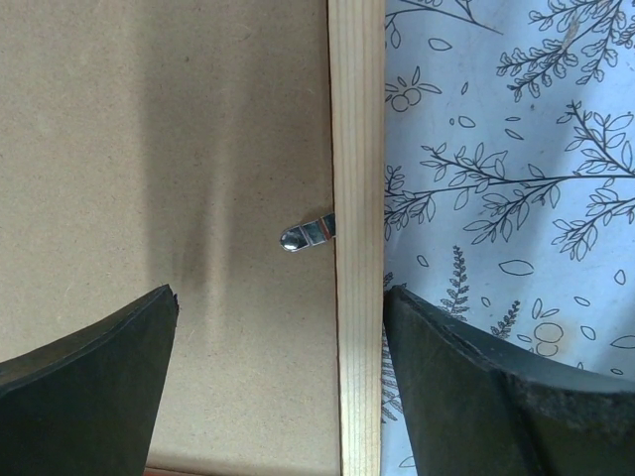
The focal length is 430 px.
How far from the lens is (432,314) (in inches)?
4.43

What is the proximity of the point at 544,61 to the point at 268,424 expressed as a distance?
0.158 metres

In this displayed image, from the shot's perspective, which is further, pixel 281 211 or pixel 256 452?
pixel 256 452

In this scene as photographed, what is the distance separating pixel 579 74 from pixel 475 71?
27 mm

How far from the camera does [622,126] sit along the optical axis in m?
0.128

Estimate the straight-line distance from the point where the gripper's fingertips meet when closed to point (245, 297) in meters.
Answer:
0.014

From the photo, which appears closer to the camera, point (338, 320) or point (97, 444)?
point (97, 444)

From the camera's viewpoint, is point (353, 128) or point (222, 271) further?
point (222, 271)

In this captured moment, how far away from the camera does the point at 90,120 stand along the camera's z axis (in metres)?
0.139

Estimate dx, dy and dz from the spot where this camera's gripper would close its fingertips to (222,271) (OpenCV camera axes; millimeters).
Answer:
(-20, -8, 3)

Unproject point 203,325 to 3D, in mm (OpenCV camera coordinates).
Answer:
(-44, 34, 161)

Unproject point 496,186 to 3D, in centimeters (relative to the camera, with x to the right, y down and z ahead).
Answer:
(5.5, -1.6, 13.8)

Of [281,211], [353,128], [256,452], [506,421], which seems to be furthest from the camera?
[256,452]

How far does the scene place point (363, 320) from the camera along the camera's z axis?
140 mm

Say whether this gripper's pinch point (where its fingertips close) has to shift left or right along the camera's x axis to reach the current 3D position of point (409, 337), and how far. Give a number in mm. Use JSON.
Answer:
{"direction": "right", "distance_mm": 39}

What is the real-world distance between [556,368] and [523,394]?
20 millimetres

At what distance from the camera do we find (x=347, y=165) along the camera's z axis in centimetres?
12.3

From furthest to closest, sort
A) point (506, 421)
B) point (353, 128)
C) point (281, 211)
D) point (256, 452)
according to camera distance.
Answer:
point (256, 452), point (281, 211), point (353, 128), point (506, 421)

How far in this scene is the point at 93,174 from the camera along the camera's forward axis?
145 mm

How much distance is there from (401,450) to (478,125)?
129 mm

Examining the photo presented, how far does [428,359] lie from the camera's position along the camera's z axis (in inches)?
4.22

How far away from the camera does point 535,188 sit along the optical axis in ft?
0.449

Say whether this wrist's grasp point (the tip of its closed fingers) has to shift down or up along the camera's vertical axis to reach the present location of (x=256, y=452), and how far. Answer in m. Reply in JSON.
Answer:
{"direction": "down", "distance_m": 0.072}

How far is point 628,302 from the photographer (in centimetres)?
14.5

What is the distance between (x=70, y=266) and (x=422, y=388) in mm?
135

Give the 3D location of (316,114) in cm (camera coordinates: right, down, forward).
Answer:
(-0.1, -3.7, 13.0)

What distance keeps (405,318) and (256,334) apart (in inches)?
2.34
